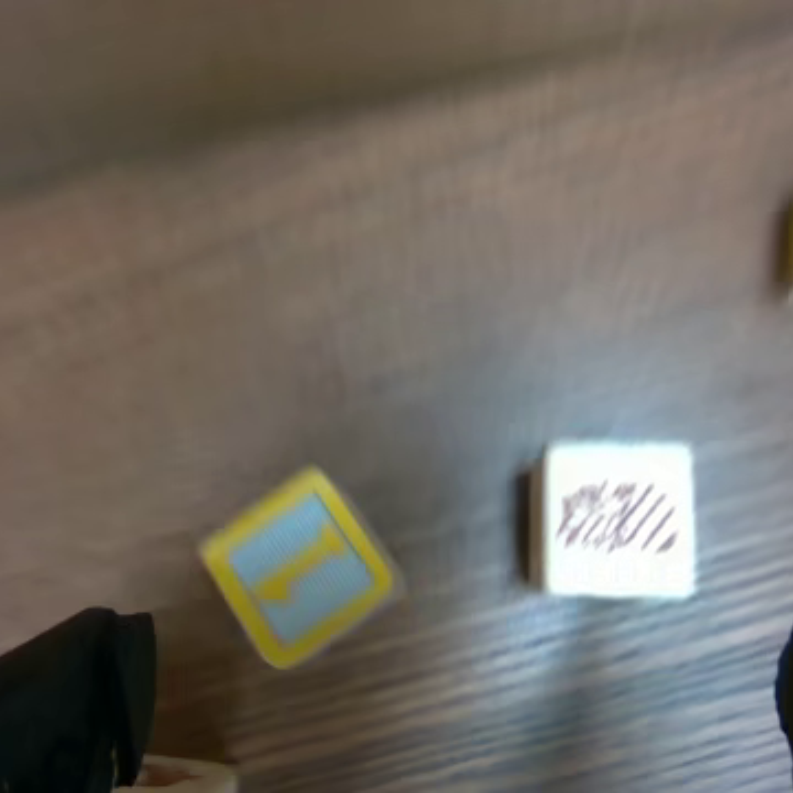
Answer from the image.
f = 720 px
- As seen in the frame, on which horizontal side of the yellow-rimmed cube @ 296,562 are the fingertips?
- Right.
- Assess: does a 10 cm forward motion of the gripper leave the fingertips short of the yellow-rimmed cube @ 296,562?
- Nope.
